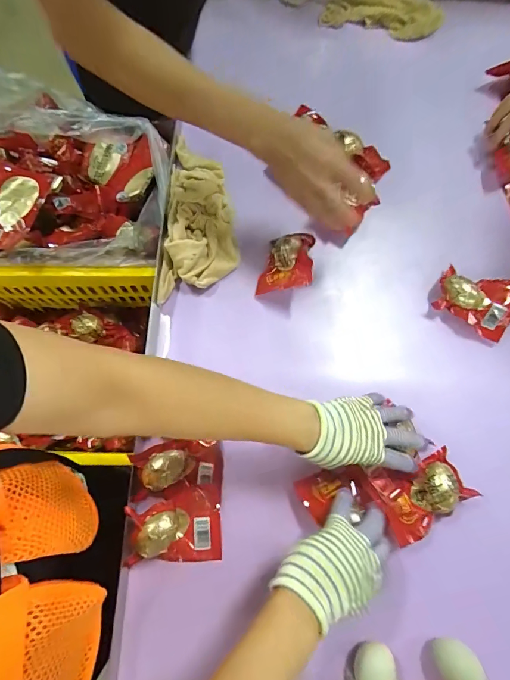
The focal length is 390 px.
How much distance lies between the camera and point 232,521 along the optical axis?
496 mm

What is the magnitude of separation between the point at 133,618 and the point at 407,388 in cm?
47.7

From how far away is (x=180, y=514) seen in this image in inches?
19.17

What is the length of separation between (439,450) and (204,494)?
31.5 cm

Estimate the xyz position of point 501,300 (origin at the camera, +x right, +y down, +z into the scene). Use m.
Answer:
(0.361, -0.058, 0.565)

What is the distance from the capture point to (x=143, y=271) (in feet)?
2.035

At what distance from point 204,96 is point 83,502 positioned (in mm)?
514

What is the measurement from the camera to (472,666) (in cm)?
44.2

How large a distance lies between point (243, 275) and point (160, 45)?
0.294m

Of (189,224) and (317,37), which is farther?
(317,37)

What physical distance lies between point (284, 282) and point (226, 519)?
13.10 inches

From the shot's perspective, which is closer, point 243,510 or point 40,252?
point 243,510

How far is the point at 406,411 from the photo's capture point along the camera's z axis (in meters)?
0.505

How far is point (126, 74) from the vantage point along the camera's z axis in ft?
1.435

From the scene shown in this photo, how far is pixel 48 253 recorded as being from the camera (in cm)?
61.5

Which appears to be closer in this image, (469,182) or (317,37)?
(469,182)

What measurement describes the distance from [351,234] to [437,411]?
308mm

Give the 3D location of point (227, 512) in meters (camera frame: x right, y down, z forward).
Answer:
(-0.035, 0.223, 0.499)

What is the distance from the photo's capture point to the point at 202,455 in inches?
20.33

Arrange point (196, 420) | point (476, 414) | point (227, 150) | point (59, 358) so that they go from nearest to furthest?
point (59, 358)
point (196, 420)
point (476, 414)
point (227, 150)

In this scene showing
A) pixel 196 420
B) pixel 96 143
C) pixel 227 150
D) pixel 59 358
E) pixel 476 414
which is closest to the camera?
pixel 59 358

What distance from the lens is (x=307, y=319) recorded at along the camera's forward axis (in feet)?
1.944

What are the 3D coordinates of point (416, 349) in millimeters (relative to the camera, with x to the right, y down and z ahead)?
(249, 14, 594)
